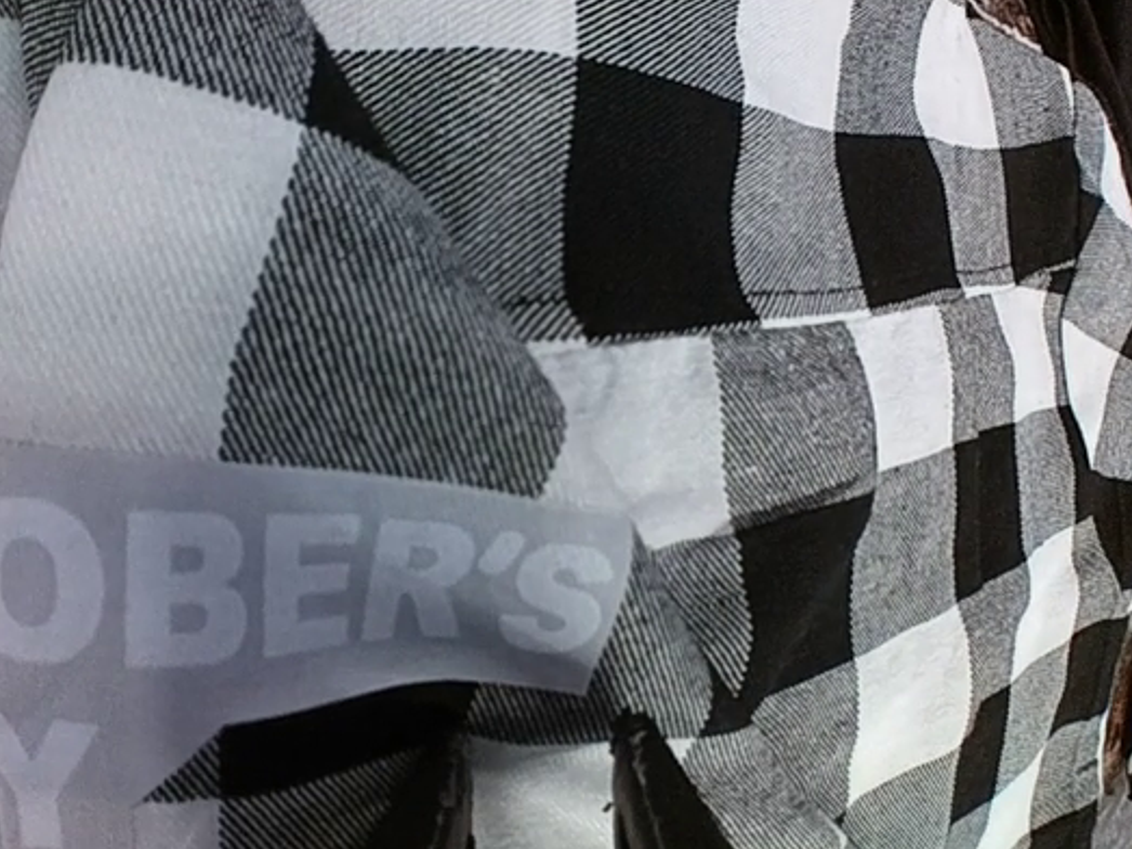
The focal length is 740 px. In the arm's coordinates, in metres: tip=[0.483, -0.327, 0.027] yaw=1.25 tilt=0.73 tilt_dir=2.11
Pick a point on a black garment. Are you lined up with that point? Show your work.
Black garment: pixel (1096, 3)
Where the gripper would land, going straight down: (544, 746)
Offset right in the image ≈ 0.263 m
Offset up in the image ≈ 0.208 m
Image right, in the arm's axes = (cos(yaw), sin(yaw)) = (cos(1.25), sin(1.25)) = (0.315, 0.949)
Image up, in the arm's axes = (-sin(yaw), cos(yaw)) = (-0.949, 0.315)
Move = offset right × image right + offset up × image up = 0.263 × (0.315, 0.949) + 0.208 × (-0.949, 0.315) = (-0.115, 0.315) m
Target = tip + move = (0.483, -0.327) + (-0.115, 0.315) = (0.368, -0.012) m
Length of the move = √((-0.115)² + 0.315²) = 0.335 m
Lined up (within 0.02 m)? 0.335 ≥ 0.02, so no
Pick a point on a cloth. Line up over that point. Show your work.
Cloth: pixel (572, 167)
Where the gripper would land, going straight down: (544, 746)
Offset right in the image ≈ 0.004 m
Offset up in the image ≈ 0.079 m
Image right, in the arm's axes = (cos(yaw), sin(yaw)) = (cos(1.25), sin(1.25)) = (0.315, 0.949)
Image up, in the arm's axes = (-sin(yaw), cos(yaw)) = (-0.949, 0.315)
Move = offset right × image right + offset up × image up = 0.004 × (0.315, 0.949) + 0.079 × (-0.949, 0.315) = (-0.074, 0.029) m
Target = tip + move = (0.483, -0.327) + (-0.074, 0.029) = (0.409, -0.298) m
Length of the move = √((-0.074)² + 0.029²) = 0.079 m
Already lined up (within 0.02 m)? 0.079 ≥ 0.02, so no
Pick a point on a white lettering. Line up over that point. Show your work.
White lettering: pixel (159, 536)
Where the gripper would land, going straight down: (544, 746)
Offset right in the image ≈ -0.048 m
Offset up in the image ≈ 0.035 m
Image right, in the arm's axes = (cos(yaw), sin(yaw)) = (cos(1.25), sin(1.25)) = (0.315, 0.949)
Image up, in the arm's axes = (-sin(yaw), cos(yaw)) = (-0.949, 0.315)
Move = offset right × image right + offset up × image up = -0.048 × (0.315, 0.949) + 0.035 × (-0.949, 0.315) = (-0.048, -0.035) m
Target = tip + move = (0.483, -0.327) + (-0.048, -0.035) = (0.435, -0.362) m
Length of the move = √((-0.048)² + (-0.035)²) = 0.059 m
Already lined up (within 0.02 m)? 0.059 ≥ 0.02, so no
